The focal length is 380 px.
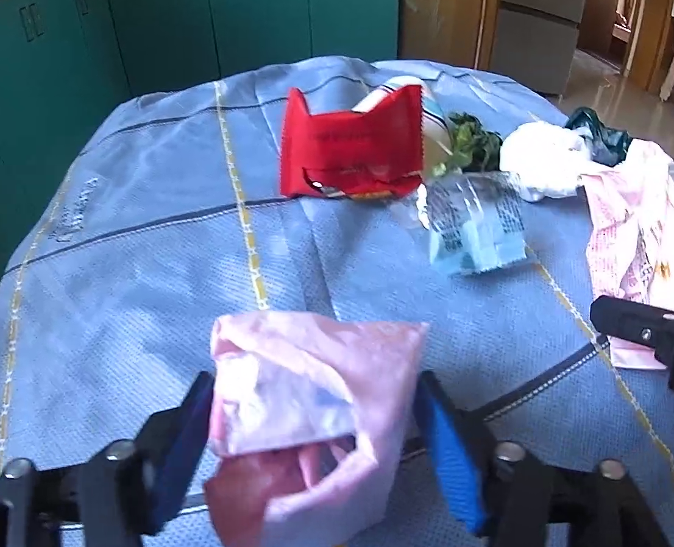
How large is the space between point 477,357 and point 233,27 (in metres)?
1.658

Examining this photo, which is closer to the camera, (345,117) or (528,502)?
(528,502)

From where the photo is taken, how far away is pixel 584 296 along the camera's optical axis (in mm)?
183

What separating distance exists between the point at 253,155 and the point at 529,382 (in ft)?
0.787

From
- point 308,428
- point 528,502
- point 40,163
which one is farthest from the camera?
point 40,163

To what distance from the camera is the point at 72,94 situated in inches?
31.47

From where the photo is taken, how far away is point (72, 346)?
0.512 feet

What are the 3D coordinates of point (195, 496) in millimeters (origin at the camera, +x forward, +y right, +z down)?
(116, -52, 84)

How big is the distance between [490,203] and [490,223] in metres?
0.011

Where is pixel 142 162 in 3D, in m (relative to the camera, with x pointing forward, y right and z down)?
(0.271, -0.160, -0.094)

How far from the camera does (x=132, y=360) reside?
153 mm

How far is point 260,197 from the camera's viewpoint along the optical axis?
0.234 meters

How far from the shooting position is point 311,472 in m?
0.087

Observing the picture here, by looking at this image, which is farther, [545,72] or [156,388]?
[545,72]

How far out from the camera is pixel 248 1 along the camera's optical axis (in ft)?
4.046

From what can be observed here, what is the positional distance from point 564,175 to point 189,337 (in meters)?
0.235

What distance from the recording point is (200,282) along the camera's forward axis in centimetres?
18.7

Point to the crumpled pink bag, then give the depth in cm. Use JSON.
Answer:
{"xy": [310, 416], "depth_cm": 9.2}
